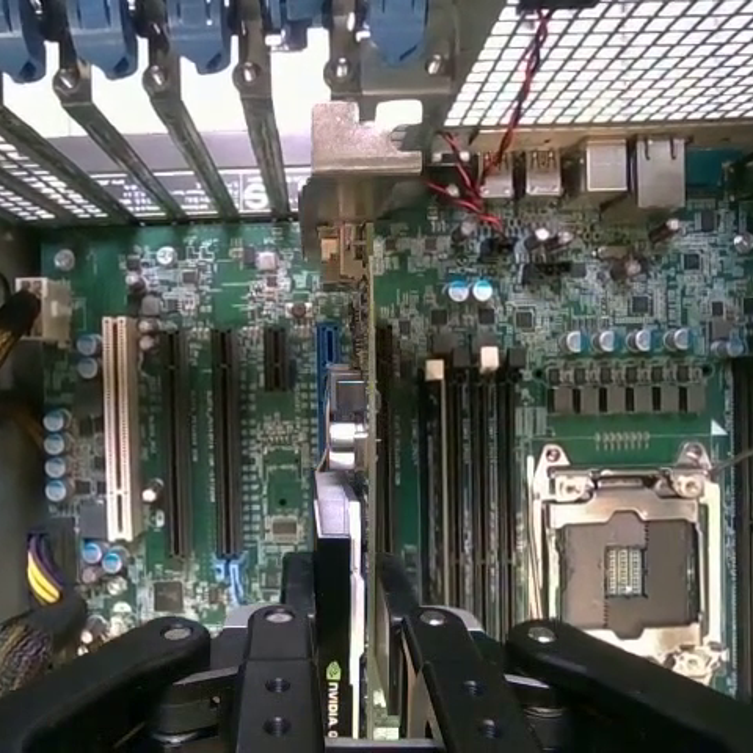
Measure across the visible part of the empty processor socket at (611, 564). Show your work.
Real size ≈ 7.4 cm
Edges: (537, 565), (722, 563)
Size in pixels = √((722 − 537)² + (565 − 563)²) = 185 px
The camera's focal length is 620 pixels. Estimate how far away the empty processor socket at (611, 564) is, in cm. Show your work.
Distance from the camera = focal length × real size / size in pixels = 620 × 7.4 / 185 = 24.8 cm
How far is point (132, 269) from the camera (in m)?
0.245
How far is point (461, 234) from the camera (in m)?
0.231
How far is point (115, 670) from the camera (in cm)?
9.3
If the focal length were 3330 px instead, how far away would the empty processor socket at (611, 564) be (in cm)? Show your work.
Distance from the camera = focal length × real size / size in pixels = 3330 × 7.4 / 185 = 133.2 cm
